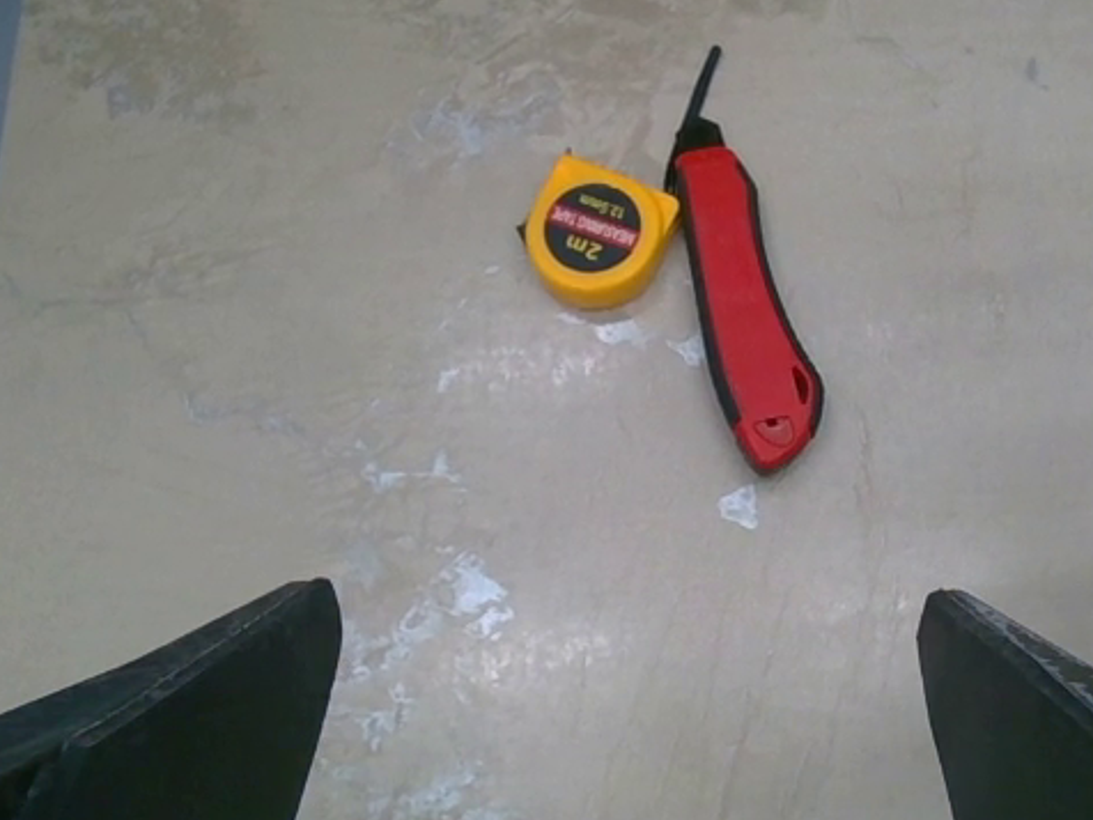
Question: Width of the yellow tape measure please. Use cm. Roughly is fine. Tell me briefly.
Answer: From the image, the width of the yellow tape measure is estimated at 6 cm.

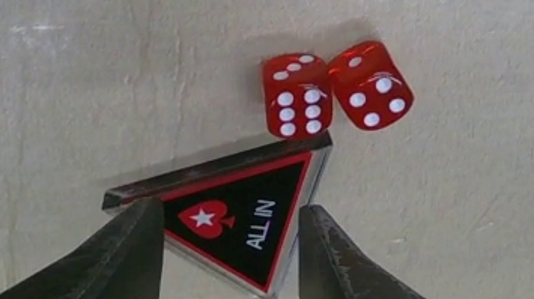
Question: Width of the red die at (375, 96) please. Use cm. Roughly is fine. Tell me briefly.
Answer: From the image, the width of the red die at (375, 96) is estimated at 2 cm.

